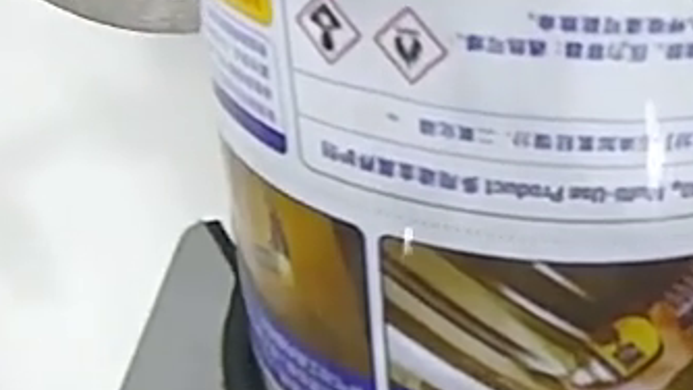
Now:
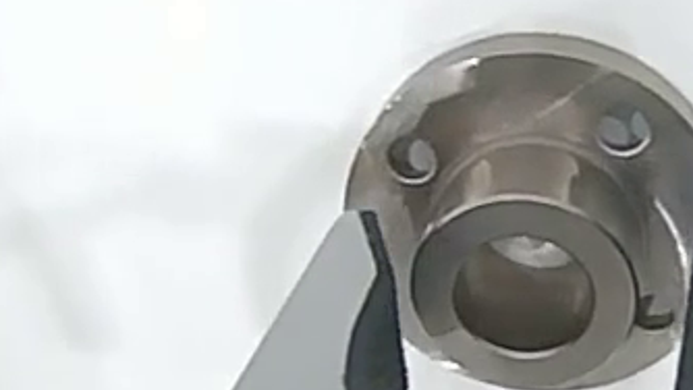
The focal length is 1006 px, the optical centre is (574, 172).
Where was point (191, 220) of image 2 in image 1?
out of view
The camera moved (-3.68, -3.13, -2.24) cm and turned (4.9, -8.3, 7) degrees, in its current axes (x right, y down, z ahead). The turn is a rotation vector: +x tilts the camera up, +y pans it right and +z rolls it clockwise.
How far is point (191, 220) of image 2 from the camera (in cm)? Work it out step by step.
In image 1: out of view, so can't triangulate
Estimated depth ≈ 15.4 cm
